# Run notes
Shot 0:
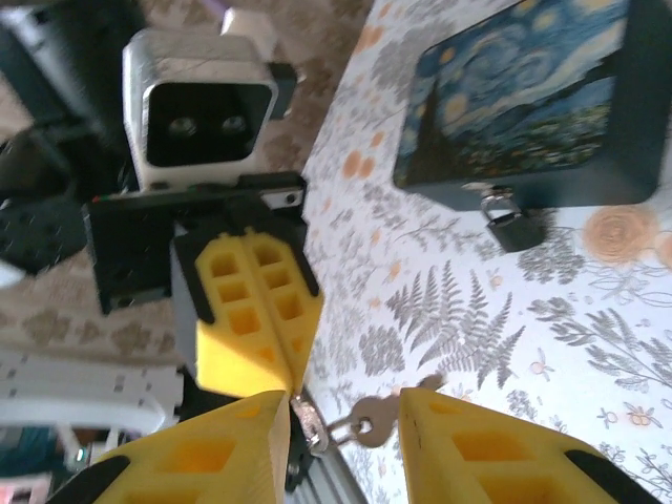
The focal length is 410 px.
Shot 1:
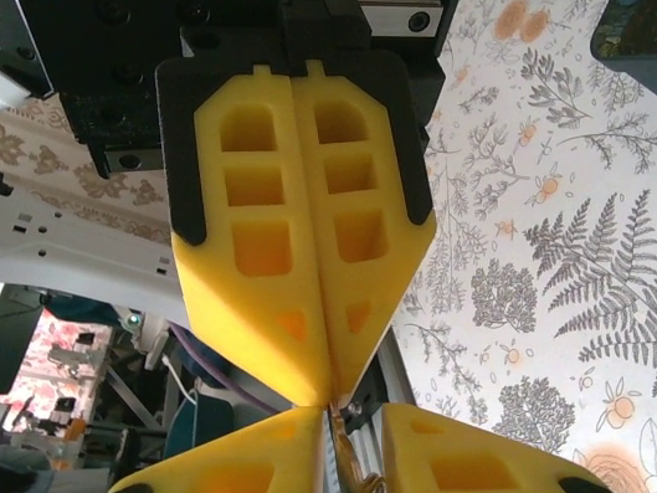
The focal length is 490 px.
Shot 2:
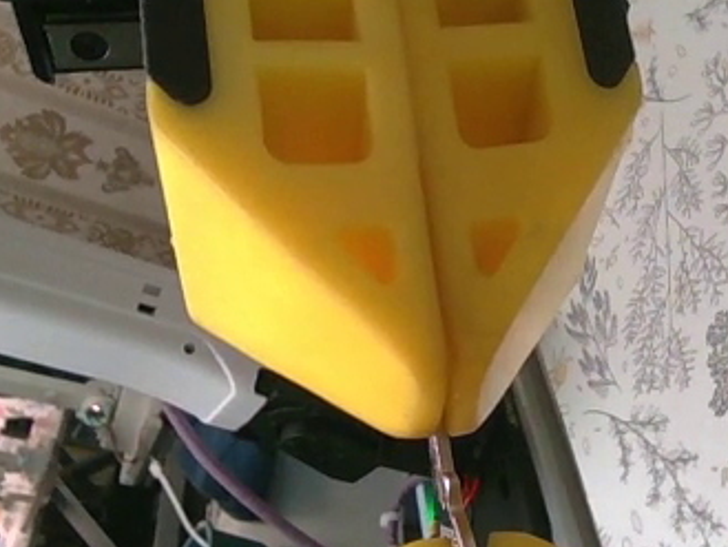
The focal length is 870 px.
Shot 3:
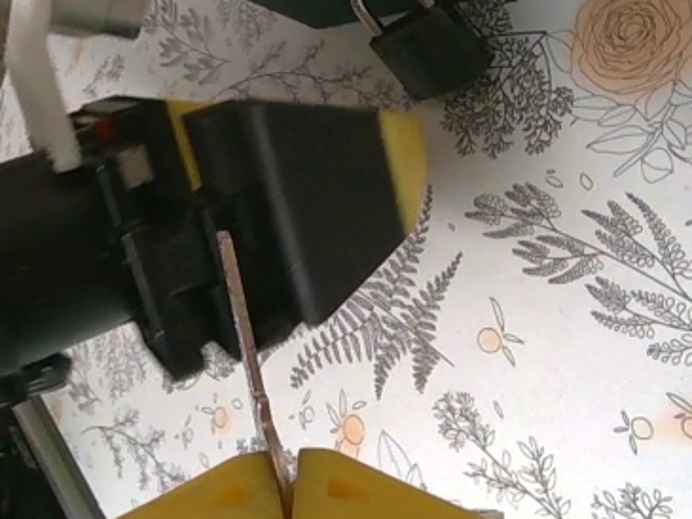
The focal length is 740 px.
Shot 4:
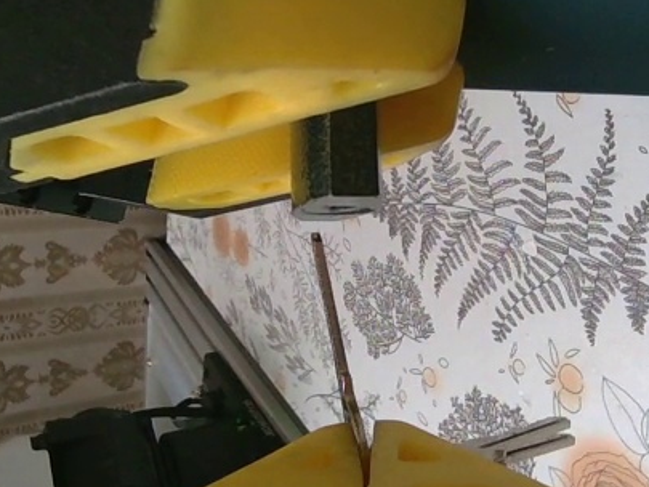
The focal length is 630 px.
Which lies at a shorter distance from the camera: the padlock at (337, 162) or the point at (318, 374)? the padlock at (337, 162)
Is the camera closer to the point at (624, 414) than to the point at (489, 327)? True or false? true
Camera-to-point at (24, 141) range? 0.079 m
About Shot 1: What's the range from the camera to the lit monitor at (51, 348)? 3.516 m
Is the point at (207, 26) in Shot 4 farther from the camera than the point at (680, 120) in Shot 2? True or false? false
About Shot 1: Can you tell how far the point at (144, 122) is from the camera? 0.129 m
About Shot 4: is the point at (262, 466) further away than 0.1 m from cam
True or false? false
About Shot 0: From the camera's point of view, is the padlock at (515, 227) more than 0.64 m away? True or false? false
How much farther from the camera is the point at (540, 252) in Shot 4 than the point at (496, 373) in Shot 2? 0.142 m
